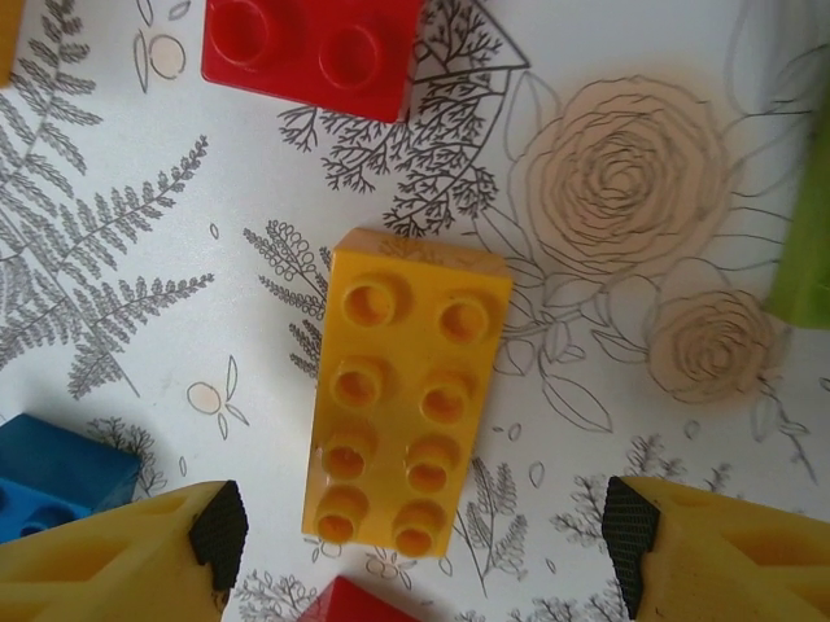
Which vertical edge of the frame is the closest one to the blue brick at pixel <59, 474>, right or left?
left

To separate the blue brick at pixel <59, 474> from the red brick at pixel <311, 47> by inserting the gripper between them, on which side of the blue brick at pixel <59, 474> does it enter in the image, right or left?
right

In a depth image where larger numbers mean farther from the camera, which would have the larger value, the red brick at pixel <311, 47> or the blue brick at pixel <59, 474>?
the blue brick

